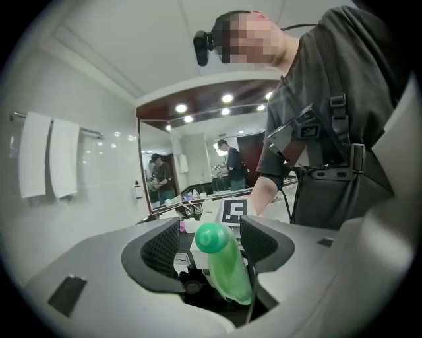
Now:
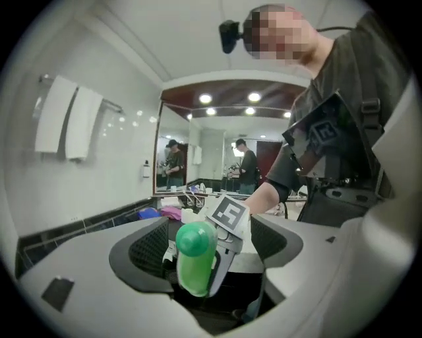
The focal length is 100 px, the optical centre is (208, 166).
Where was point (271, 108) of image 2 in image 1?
[246, 105]
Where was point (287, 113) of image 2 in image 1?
[260, 106]
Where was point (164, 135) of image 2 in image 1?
[145, 151]
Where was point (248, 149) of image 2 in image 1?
[230, 147]
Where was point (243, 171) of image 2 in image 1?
[231, 168]
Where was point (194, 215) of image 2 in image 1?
[197, 222]
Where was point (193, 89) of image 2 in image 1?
[167, 101]
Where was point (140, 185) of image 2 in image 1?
[135, 207]
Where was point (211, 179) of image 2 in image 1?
[202, 183]
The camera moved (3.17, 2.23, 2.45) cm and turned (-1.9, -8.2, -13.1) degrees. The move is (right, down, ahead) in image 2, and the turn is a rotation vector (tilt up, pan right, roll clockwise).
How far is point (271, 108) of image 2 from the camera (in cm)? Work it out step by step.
Match in image 1: (246, 105)
Lens distortion: too large to triangulate
Depth ≈ 89.6 cm
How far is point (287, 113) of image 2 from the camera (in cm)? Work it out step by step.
Match in image 1: (260, 106)
Lens distortion: too large to triangulate
Depth ≈ 90.7 cm
